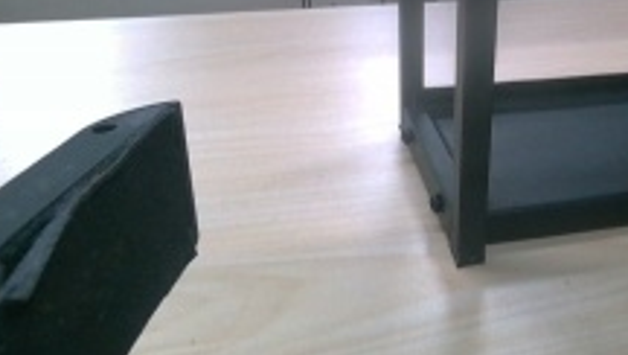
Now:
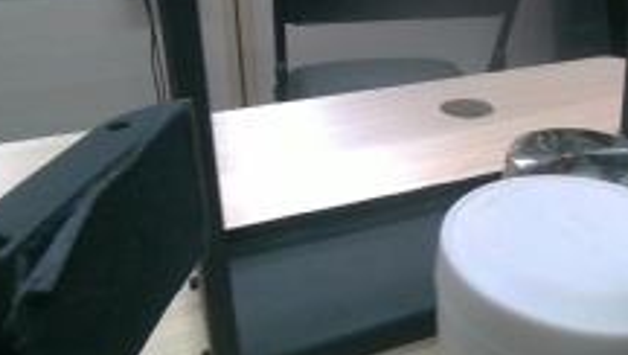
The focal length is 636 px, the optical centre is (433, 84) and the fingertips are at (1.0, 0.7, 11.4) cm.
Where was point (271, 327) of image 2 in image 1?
[498, 182]
